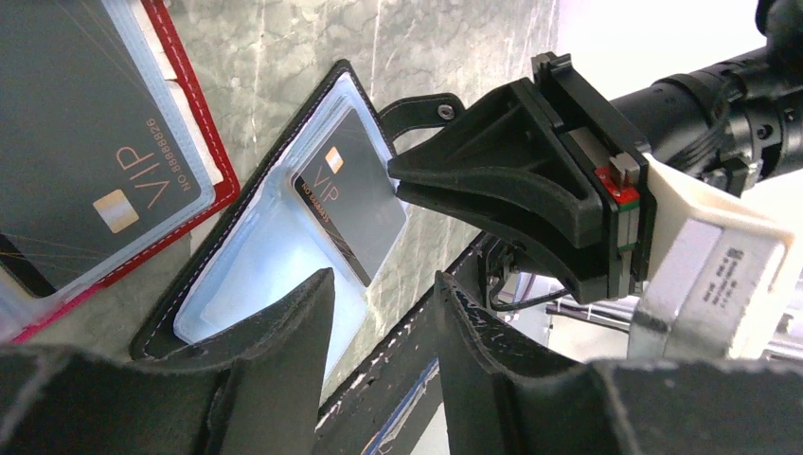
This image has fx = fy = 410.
Input: Does the card holder @ (157, 341) have to shift right or left so it's in the horizontal middle of the photo?
A: left B: right
Output: B
Input: Holding the dark credit card @ (341, 184) in place, would the gripper need a rightward shift to come in line with it?
A: No B: Yes
Output: A
Input: Imagine the robot picked up the dark credit card @ (341, 184) and placed it at the card holder @ (157, 341). Would it have moved the object closer to the camera or farther from the camera?
A: farther B: closer
Output: B
Input: Using the card holder @ (157, 341) as the anchor, which vertical direction in the image is the dark credit card @ (341, 184)? Pick up or down.
A: down B: up
Output: B
